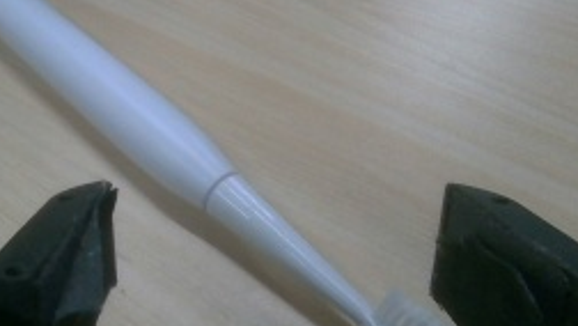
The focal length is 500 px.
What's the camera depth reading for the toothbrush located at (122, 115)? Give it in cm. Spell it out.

Seventeen centimetres

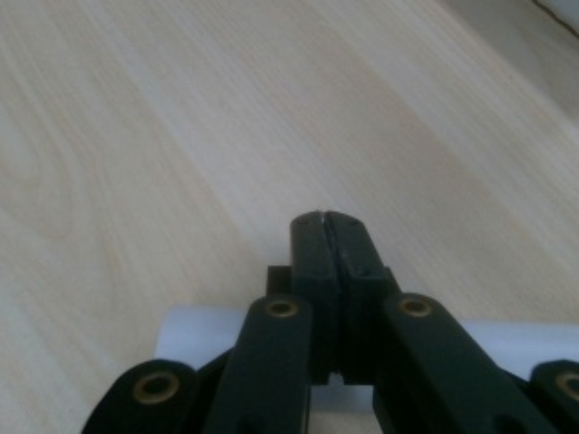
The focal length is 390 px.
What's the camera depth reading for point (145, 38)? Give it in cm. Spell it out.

Sixteen centimetres

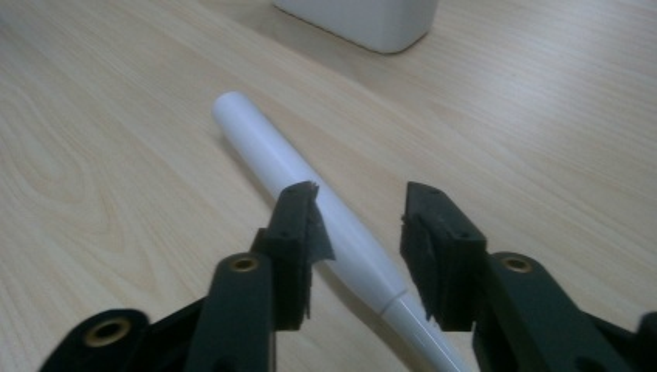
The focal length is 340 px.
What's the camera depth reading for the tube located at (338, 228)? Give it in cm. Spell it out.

Fifteen centimetres

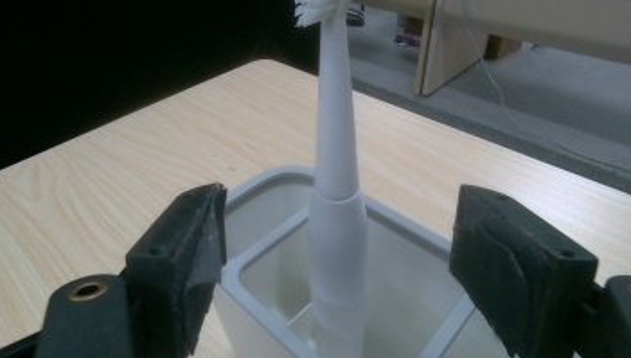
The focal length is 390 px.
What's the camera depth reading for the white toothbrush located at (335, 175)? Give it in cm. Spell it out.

Thirteen centimetres

